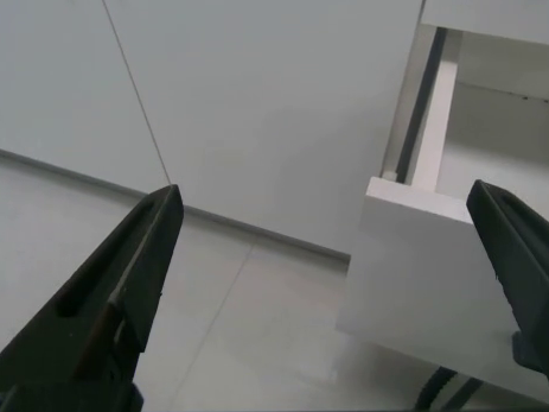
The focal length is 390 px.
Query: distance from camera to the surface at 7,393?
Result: 6.4 cm
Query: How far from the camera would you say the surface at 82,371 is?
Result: 6.9 cm
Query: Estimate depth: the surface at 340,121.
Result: 47.9 cm
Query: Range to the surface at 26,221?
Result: 85.5 cm
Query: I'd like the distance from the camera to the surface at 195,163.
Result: 64.3 cm
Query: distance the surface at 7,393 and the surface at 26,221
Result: 93.4 cm
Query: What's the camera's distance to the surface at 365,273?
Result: 30.0 cm
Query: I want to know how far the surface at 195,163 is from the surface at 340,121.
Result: 27.2 cm
